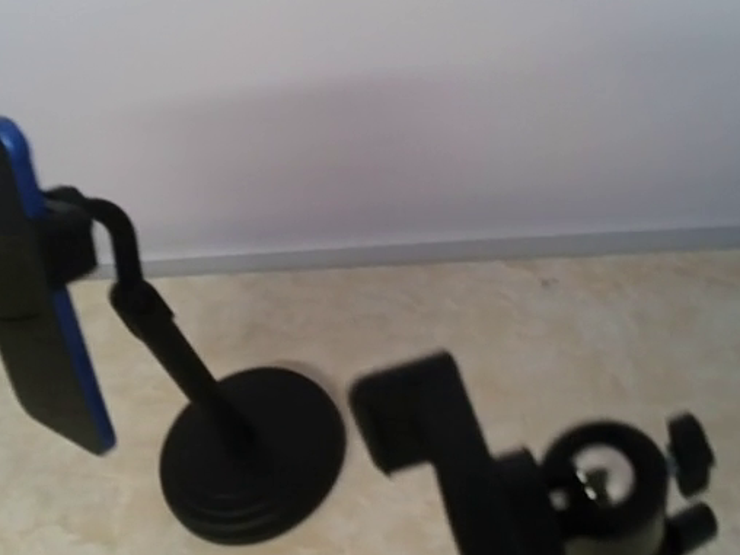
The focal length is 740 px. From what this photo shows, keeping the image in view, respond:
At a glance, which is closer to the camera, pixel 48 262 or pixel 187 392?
pixel 48 262

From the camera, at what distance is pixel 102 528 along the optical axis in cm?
41.7

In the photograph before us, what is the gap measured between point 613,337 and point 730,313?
0.070 m

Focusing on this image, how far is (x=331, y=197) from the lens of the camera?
0.516 meters

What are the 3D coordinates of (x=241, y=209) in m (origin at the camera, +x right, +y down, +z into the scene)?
(-0.095, -0.051, 0.541)

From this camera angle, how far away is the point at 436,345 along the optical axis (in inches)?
17.57

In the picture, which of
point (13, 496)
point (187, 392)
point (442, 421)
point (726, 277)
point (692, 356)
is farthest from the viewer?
point (13, 496)

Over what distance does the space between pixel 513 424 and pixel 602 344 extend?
71 mm

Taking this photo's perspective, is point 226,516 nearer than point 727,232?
Yes

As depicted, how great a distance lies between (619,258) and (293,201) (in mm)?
226

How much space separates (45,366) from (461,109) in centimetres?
28.0

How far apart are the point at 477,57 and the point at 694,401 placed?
223mm

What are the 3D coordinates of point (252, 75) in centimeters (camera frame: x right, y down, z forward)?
(-7.2, -12.5, 44.8)

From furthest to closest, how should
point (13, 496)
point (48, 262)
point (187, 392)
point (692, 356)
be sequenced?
point (13, 496)
point (692, 356)
point (187, 392)
point (48, 262)

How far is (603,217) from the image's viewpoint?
483mm

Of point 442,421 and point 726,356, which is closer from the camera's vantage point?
point 442,421

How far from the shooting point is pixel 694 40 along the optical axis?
14.78 inches

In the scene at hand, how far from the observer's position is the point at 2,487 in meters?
0.458

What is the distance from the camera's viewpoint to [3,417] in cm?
50.3

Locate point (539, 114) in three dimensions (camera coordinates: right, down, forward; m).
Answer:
(0.101, -0.097, 0.432)

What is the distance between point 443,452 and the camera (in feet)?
0.462

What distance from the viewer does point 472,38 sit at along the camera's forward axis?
40.3cm

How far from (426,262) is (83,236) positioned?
28.2 cm
